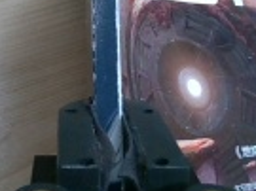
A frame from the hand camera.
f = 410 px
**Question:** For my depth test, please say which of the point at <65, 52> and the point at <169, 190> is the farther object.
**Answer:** The point at <65, 52>

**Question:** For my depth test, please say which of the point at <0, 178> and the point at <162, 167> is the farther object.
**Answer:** The point at <0, 178>

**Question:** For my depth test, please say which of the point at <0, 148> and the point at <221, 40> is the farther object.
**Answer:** The point at <221, 40>

